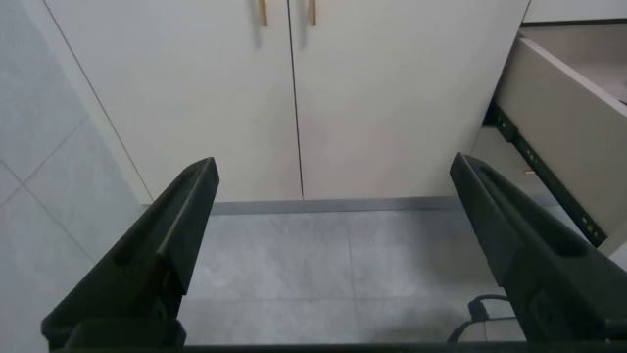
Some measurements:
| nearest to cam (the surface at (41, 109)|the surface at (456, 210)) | the surface at (41, 109) |
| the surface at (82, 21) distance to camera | 20.4 inches |
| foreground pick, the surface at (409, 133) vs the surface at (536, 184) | the surface at (409, 133) |
